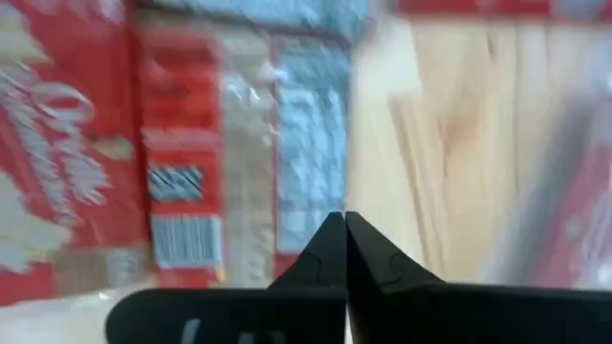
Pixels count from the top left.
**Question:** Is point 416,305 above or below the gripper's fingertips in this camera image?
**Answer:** Below

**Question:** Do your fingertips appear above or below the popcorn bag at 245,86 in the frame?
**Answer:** Below

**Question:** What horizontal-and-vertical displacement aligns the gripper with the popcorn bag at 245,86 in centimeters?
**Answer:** Left 3.8 centimetres / up 4.4 centimetres

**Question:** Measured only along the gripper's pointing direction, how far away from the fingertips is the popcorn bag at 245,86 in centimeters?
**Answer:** 4.4 centimetres

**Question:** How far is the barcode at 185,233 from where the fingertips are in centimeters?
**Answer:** 7.7 centimetres

